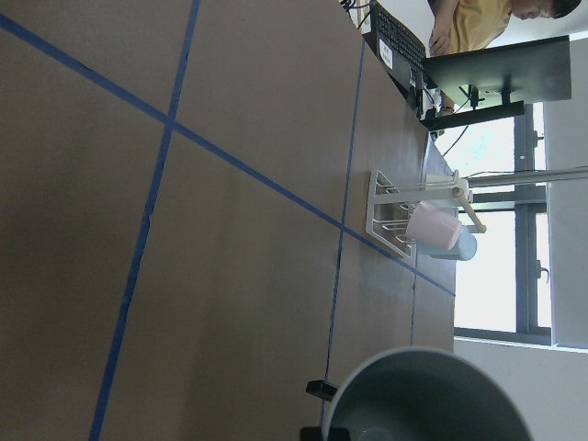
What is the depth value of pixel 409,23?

roughly 145.9 cm

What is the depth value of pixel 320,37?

roughly 71.1 cm

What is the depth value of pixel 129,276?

roughly 39.6 cm

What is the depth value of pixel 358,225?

roughly 80.6 cm

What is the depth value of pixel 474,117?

roughly 122.8 cm

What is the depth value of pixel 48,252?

roughly 33.7 cm

